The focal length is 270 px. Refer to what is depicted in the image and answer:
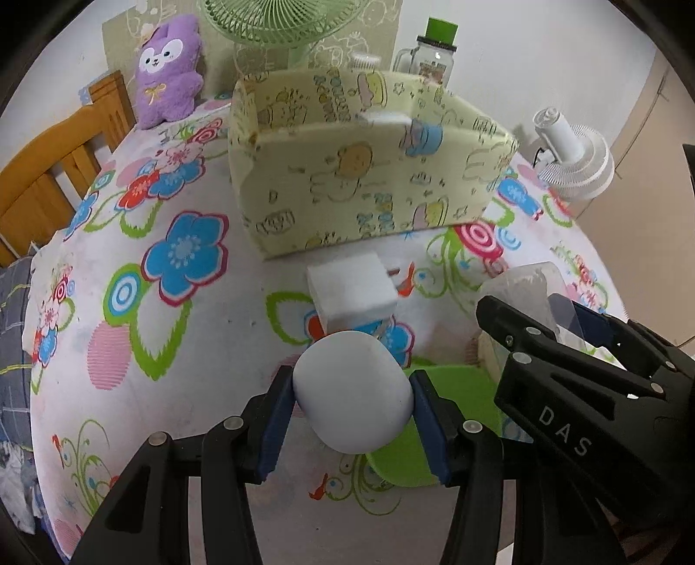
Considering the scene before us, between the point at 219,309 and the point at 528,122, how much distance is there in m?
0.960

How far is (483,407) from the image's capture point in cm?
14.6

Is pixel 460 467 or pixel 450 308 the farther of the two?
pixel 450 308

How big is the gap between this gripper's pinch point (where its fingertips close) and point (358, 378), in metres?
0.026

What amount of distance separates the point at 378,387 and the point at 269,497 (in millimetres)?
96

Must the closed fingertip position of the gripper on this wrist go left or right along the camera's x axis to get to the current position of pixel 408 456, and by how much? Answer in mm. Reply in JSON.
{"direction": "right", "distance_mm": 32}

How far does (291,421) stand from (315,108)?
0.883 feet

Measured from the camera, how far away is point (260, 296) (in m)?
0.174

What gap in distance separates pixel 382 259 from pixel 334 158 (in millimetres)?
92

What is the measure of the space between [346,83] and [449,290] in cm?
22.1

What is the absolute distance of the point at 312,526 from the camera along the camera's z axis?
112 mm

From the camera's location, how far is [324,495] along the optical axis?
0.122 metres

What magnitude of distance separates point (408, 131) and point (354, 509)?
0.690 ft

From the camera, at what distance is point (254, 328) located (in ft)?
0.535

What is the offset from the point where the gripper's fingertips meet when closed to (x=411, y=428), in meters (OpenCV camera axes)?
(0.034, 0.035, 0.005)

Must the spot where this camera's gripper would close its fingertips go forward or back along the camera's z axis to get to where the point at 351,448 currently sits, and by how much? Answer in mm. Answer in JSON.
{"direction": "back", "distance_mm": 33}

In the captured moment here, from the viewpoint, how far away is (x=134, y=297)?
161 mm

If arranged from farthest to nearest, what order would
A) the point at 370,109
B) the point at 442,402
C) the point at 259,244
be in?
the point at 370,109 → the point at 259,244 → the point at 442,402

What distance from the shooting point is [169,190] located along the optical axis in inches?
8.58

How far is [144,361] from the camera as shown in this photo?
0.463 feet

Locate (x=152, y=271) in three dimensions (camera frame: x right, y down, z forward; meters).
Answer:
(-0.162, -0.027, 0.173)

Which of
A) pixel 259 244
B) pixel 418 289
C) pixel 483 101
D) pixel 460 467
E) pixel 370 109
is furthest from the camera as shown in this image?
pixel 483 101

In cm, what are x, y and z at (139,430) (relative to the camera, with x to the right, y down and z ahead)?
(-13.9, 8.3, 12.0)

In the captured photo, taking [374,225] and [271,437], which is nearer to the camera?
[271,437]

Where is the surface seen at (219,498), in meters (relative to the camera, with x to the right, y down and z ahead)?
(-0.030, 0.045, 0.044)

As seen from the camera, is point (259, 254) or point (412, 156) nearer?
point (412, 156)

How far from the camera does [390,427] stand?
98 mm
